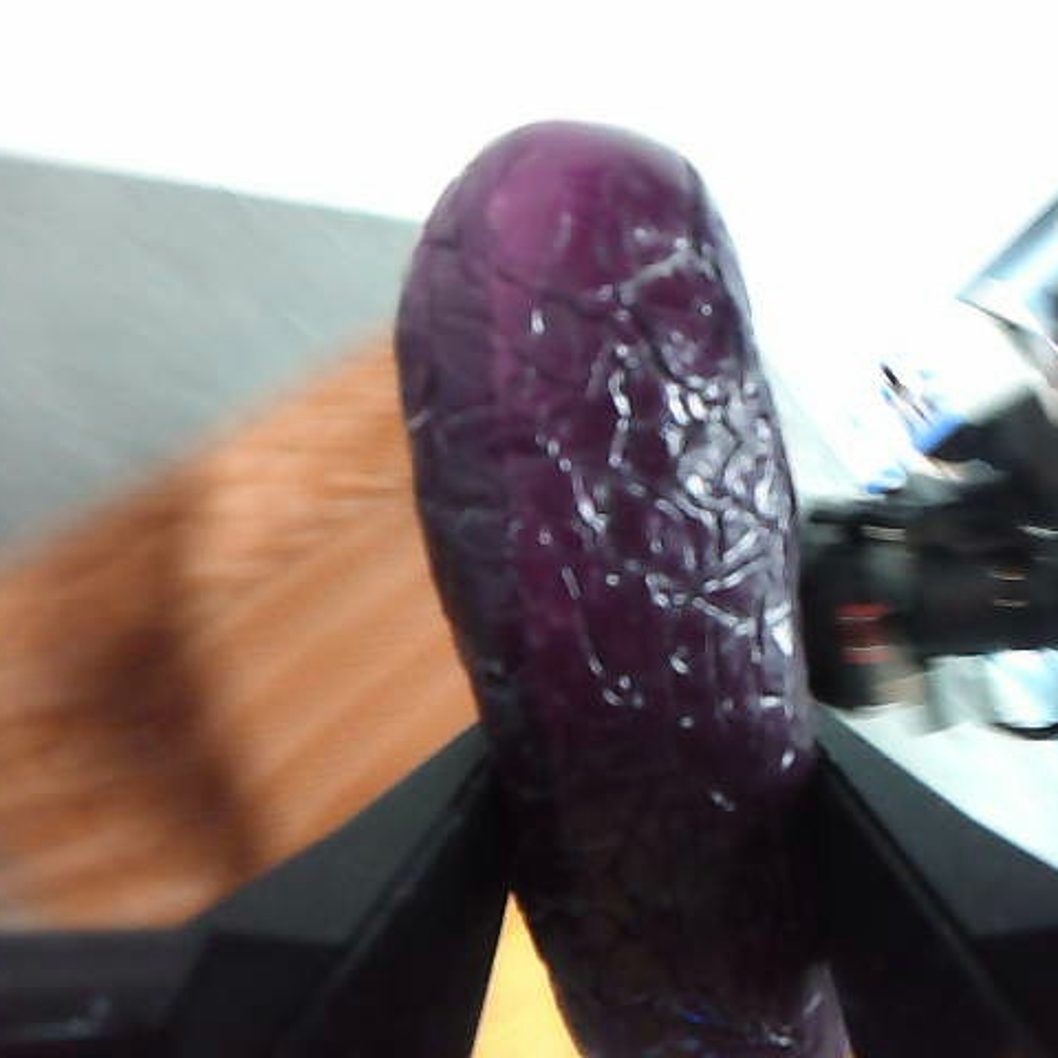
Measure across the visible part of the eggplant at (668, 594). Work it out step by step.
Actual size ~ 3.4 cm
Edge pixels: (457, 641), (795, 566)
Size in pixels = sqrt((795 - 457)**2 + (641 - 566)**2) = 346 px
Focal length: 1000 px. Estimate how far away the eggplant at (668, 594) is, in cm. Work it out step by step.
Depth = focal length * actual size / size in pixels = 1000 * 3.4 / 346 = 9.8 cm
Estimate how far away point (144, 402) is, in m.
0.54
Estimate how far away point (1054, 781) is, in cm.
93.6
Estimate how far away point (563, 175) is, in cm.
8.9
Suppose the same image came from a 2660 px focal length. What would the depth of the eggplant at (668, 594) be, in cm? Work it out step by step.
Depth = focal length * actual size / size in pixels = 2660 * 3.4 / 346 = 26.1 cm
